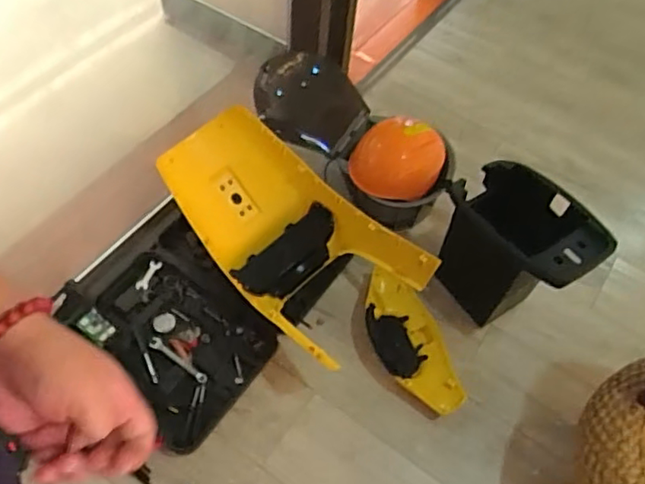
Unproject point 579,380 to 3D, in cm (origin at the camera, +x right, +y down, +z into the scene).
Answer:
(59.2, 31.9, 137.1)

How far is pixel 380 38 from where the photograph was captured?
2192mm

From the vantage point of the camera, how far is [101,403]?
0.375 metres

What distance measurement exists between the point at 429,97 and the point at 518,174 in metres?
0.641

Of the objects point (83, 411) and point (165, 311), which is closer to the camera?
point (83, 411)

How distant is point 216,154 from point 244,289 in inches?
12.84

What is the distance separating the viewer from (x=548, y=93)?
1.845 m

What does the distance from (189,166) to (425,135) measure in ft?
1.899

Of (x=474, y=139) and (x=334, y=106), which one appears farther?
(x=474, y=139)

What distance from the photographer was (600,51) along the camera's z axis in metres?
1.897

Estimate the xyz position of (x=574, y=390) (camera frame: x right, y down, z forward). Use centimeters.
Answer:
(57.3, 33.6, 135.6)

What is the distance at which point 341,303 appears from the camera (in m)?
1.456

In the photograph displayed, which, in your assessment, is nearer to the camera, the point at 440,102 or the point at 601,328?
the point at 601,328

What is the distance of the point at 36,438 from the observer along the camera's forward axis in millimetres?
402

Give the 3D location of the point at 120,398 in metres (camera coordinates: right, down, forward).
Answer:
(-0.134, 0.104, 0.396)

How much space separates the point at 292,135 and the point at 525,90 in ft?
2.740

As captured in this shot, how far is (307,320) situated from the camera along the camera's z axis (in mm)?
1429

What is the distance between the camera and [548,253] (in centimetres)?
118.8

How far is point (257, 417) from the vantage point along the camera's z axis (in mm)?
1299

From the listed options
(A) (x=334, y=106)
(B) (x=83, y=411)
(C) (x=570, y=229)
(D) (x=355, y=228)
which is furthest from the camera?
(A) (x=334, y=106)

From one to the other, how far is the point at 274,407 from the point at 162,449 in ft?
0.815

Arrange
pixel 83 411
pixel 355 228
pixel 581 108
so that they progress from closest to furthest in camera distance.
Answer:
pixel 83 411, pixel 355 228, pixel 581 108

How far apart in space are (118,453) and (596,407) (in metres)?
0.923
